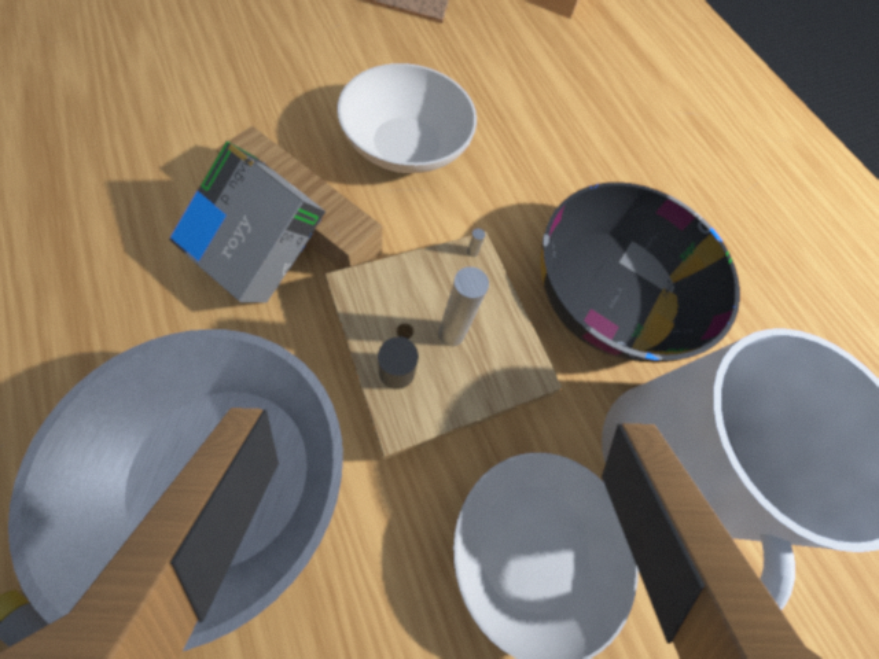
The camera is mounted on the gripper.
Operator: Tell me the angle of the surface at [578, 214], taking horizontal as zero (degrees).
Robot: 67°
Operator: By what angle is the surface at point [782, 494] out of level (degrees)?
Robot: 90°
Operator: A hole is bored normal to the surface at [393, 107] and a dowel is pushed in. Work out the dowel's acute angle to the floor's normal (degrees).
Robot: 35°
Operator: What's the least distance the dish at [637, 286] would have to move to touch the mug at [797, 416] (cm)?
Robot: 0.5 cm
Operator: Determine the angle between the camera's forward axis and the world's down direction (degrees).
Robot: 23°
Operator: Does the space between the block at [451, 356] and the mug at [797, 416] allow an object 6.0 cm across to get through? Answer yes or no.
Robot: no
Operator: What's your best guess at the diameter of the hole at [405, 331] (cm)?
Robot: 1.1 cm
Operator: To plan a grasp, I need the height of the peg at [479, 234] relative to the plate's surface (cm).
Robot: 2.0 cm
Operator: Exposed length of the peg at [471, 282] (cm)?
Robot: 6.5 cm
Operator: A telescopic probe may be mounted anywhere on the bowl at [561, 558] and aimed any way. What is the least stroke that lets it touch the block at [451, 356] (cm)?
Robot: 2.5 cm
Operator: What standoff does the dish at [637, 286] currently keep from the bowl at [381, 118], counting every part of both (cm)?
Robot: 8.0 cm
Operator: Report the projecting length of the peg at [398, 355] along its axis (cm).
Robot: 2.8 cm
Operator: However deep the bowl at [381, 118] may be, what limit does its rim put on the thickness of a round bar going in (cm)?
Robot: 9.8 cm
